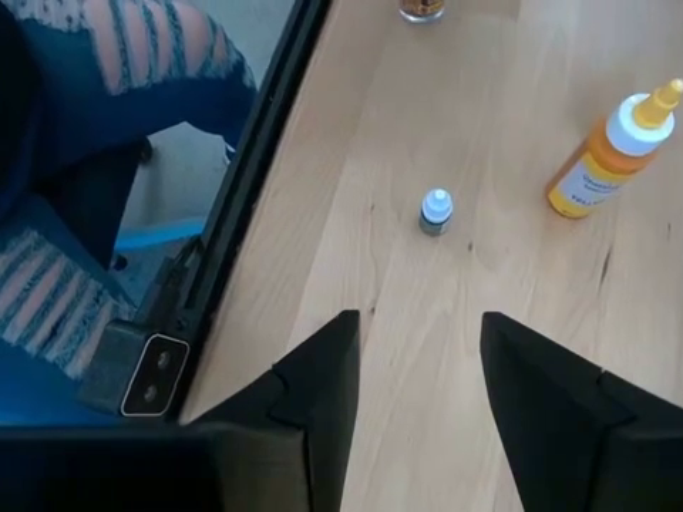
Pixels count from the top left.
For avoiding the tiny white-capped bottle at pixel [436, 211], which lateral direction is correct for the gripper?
left
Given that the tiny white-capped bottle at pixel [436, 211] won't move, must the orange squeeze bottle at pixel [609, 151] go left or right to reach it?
left
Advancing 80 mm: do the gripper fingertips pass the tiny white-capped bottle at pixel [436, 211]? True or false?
false
